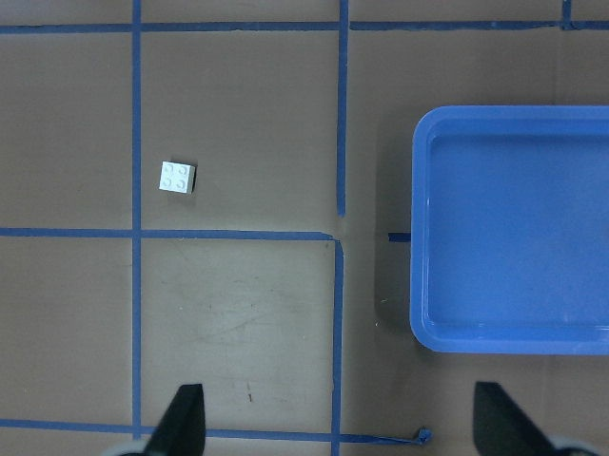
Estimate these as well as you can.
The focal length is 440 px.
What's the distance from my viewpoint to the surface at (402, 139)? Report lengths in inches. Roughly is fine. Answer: Depth: 20in.
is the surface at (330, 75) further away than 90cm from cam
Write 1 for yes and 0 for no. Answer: 0
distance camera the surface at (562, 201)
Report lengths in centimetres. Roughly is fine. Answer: Close to 49cm.
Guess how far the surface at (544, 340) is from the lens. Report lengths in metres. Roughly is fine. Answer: It's roughly 0.48m from the lens.
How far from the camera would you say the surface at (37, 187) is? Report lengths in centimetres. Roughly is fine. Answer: 53cm.
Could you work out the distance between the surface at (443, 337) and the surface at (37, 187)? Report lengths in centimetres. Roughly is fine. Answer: Close to 51cm.
